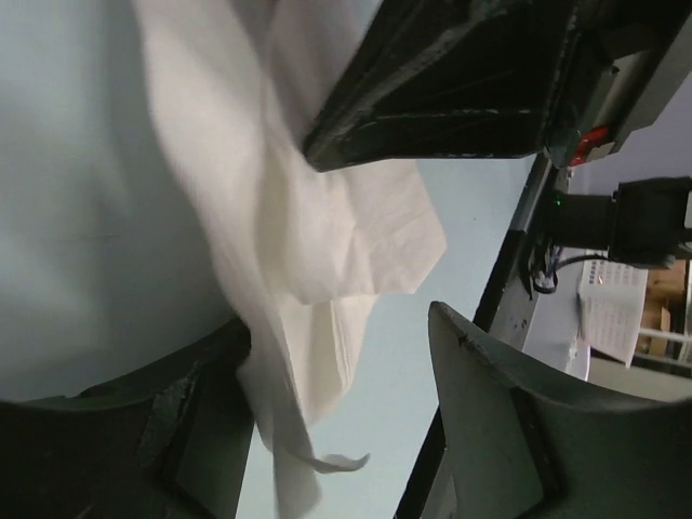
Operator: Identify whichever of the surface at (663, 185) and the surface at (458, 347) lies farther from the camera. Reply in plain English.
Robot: It would be the surface at (663, 185).
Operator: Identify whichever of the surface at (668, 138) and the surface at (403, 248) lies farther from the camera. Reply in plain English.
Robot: It would be the surface at (668, 138).
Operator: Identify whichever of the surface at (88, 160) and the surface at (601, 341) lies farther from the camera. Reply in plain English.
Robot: It would be the surface at (601, 341).
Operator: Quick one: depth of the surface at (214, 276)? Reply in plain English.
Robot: Looks like 0.134 metres.
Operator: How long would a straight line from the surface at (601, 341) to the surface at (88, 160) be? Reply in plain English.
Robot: They're about 1.048 metres apart.
